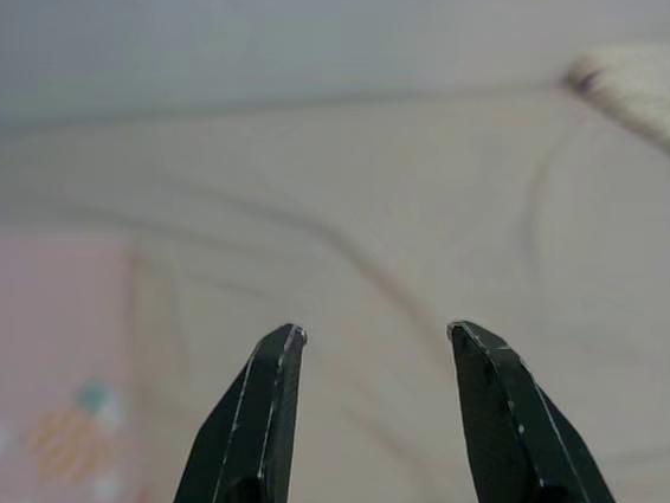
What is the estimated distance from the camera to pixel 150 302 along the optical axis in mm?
552

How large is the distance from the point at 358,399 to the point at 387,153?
46.4 cm

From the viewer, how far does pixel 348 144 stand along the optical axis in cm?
82.1

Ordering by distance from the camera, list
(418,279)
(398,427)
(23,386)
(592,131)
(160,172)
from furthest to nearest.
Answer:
(592,131) → (160,172) → (418,279) → (398,427) → (23,386)

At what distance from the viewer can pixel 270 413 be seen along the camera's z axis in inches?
2.99

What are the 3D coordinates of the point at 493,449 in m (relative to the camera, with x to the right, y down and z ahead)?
(0.027, 0.034, 0.081)

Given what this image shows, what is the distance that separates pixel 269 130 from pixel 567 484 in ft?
2.719

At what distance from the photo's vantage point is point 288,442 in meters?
0.085

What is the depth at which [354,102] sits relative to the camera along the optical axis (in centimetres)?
93.2

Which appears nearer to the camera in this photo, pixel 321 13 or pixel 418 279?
pixel 418 279

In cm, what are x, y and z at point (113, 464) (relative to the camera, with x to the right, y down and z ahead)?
(-16.0, 15.4, 34.8)

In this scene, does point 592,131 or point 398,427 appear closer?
point 398,427

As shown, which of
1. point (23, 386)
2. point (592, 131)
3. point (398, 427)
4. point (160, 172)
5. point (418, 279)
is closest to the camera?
point (23, 386)

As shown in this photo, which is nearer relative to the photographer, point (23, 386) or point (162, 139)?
point (23, 386)

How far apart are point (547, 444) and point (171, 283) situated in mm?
553

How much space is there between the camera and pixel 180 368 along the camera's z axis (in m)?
0.491

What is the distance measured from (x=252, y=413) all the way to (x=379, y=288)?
50.6 centimetres

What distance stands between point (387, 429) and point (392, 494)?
0.060 m

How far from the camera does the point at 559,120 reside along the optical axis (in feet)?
3.015

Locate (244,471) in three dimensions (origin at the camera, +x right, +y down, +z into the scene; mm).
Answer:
(-13, 30, 66)

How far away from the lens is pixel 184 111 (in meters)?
0.875

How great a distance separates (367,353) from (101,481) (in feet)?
0.886

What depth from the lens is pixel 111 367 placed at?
1.383ft
